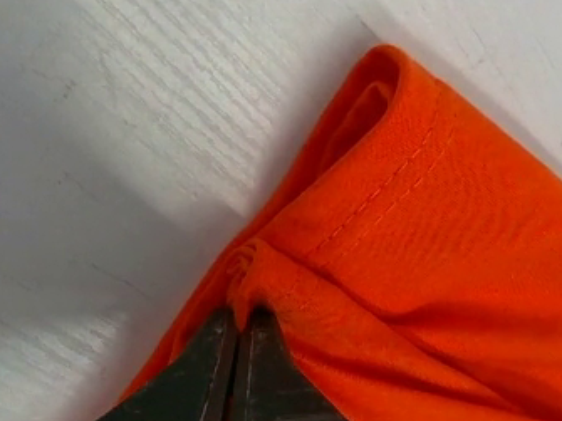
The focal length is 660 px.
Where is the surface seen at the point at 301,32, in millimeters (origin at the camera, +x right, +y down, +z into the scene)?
(4, -35, 134)

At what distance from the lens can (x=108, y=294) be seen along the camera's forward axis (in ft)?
0.46

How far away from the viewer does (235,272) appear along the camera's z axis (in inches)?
5.71

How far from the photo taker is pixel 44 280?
134 mm

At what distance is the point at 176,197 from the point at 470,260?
77mm

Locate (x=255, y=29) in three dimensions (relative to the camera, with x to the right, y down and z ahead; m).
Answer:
(-0.005, -0.035, 0.130)

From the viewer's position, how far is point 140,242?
0.455 feet

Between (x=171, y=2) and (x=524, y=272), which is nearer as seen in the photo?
(x=171, y=2)

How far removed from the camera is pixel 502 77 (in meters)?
0.16

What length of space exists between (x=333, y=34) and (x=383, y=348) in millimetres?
81

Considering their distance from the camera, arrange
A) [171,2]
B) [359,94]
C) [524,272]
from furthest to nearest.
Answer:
[524,272]
[359,94]
[171,2]

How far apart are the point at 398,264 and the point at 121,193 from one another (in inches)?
2.66

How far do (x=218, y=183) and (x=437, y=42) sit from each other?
57mm

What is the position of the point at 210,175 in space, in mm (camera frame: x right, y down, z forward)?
(-15, -7, 139)

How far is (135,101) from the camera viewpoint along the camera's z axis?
0.414 feet

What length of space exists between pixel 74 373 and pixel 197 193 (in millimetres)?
50

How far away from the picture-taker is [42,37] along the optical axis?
0.12 m

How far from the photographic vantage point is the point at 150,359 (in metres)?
0.15

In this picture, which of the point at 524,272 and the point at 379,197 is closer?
the point at 379,197

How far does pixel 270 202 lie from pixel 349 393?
0.06 metres

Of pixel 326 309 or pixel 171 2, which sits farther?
pixel 326 309

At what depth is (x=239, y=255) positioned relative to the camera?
14.5cm

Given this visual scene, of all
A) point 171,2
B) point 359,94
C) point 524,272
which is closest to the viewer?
point 171,2
